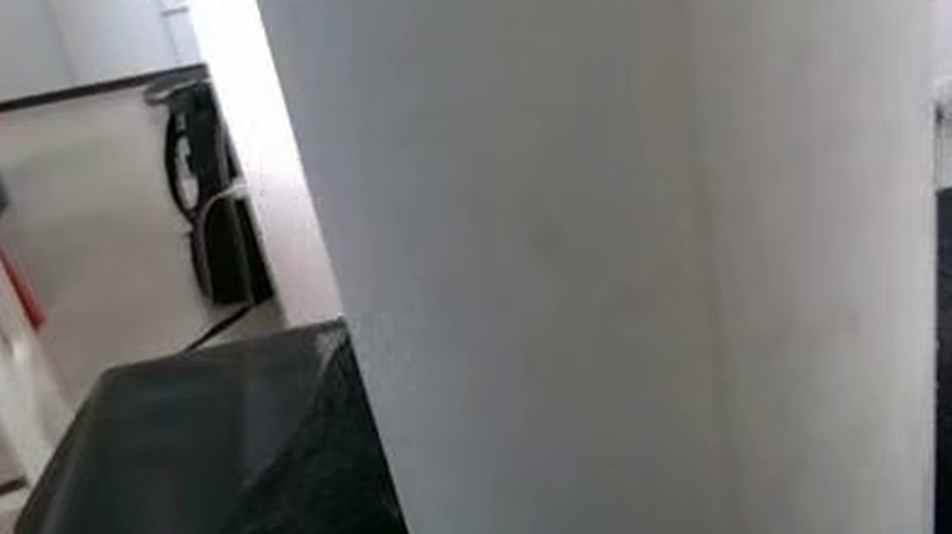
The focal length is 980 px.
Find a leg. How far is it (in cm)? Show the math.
Position in the image: (593, 180)
Endpoints: (324, 237), (933, 237)
Size in the image = 933 − 324 = 609 px
Physical size ≈ 3.8 cm
Distance = focal length × physical size ÷ size in the image = 980 × 3.8 ÷ 609 = 6.1 cm
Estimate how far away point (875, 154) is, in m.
0.06
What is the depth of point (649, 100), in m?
0.06
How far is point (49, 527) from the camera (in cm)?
34.6
